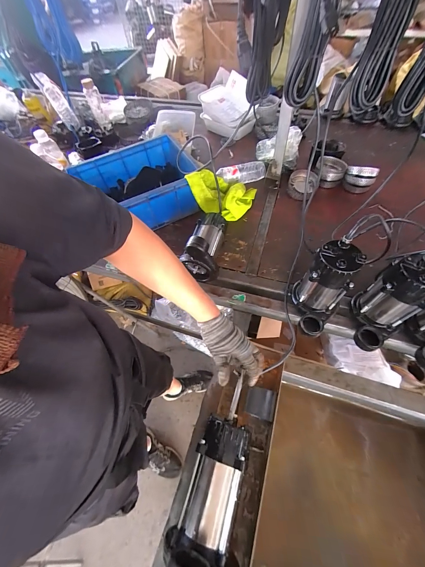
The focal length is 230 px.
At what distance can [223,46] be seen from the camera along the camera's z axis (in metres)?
1.997

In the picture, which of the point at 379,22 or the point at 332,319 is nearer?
the point at 379,22

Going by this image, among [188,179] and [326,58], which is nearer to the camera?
[188,179]

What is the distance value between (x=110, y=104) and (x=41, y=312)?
1346mm

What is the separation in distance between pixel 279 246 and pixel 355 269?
0.308 metres

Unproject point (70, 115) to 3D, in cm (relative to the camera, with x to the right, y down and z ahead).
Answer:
(-63.4, -75.2, 102.7)

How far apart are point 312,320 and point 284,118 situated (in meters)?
0.566

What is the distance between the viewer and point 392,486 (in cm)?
55.3

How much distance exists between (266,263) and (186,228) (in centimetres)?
31.9

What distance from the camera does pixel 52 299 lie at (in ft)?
0.738

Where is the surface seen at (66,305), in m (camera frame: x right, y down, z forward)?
(-0.152, 0.022, 0.238)

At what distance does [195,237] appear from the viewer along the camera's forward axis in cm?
57.0

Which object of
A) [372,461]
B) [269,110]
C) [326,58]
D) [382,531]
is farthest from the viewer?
[326,58]

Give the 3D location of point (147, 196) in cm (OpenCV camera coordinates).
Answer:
(-19.4, -26.2, 68.9)

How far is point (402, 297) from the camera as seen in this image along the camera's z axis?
0.464 m

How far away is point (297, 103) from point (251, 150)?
636mm

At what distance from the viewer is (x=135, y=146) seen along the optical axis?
0.818 meters

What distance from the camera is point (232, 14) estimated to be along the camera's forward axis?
163.1cm

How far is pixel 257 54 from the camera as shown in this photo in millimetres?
477

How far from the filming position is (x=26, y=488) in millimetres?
224

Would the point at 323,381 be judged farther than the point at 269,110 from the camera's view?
No

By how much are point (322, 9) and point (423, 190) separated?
680 millimetres

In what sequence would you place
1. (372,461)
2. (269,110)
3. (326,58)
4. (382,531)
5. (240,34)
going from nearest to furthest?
1. (240,34)
2. (382,531)
3. (372,461)
4. (269,110)
5. (326,58)
